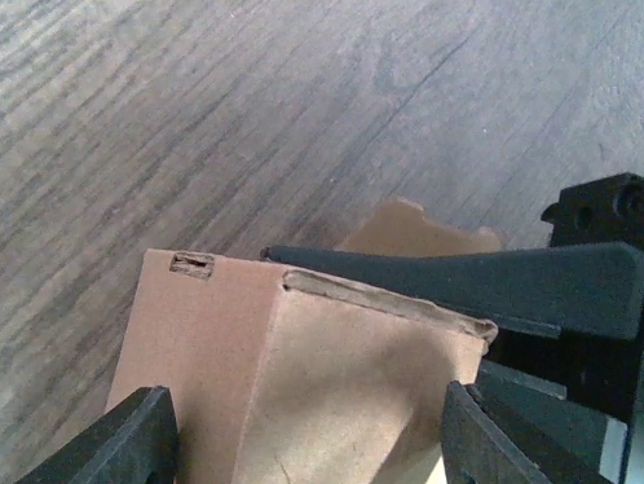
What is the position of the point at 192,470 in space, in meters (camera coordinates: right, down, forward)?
(-0.023, 0.041, 0.091)

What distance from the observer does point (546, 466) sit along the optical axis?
0.064 metres

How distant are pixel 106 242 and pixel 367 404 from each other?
0.321 ft

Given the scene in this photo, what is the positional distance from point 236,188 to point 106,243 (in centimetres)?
4.5

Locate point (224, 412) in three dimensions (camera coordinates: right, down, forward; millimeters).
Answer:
(-17, 29, 87)

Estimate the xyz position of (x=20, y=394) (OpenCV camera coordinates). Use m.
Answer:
(-0.085, 0.043, 0.140)

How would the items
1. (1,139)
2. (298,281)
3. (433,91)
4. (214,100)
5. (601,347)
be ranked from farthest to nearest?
1. (433,91)
2. (214,100)
3. (1,139)
4. (601,347)
5. (298,281)

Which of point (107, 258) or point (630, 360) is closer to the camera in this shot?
point (630, 360)

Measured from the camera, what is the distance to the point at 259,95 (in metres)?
0.174

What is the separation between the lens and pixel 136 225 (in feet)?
0.507

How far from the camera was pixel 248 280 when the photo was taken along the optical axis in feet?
0.311

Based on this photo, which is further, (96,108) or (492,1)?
(492,1)

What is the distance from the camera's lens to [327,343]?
8.9 cm

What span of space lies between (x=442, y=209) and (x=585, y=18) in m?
0.137

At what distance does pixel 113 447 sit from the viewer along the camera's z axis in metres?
0.070

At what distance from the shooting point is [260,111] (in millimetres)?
174

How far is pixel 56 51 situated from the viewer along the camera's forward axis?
144mm

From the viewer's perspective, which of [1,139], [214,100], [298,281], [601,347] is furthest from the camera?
[214,100]

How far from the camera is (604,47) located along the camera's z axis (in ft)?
0.866

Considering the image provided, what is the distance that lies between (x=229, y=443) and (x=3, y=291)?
94 mm

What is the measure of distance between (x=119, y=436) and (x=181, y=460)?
26 millimetres

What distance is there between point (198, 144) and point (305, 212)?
0.045 metres

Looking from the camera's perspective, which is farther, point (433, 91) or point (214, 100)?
point (433, 91)
